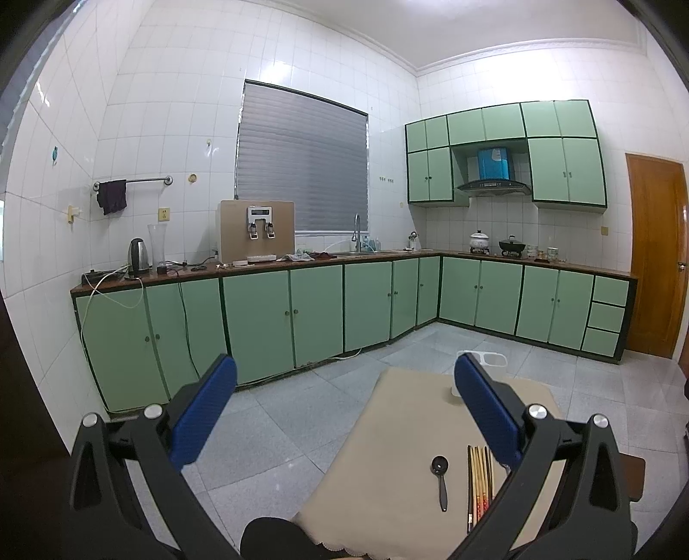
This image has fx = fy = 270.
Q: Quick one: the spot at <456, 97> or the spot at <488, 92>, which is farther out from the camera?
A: The spot at <456, 97>.
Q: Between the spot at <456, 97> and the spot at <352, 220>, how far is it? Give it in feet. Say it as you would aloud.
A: Eight feet.
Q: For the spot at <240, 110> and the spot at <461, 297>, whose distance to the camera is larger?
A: The spot at <461, 297>.
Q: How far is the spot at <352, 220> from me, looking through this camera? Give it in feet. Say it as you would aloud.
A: Nine feet.
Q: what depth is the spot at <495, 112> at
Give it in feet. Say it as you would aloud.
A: Seven feet.
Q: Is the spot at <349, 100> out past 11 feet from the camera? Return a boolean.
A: False
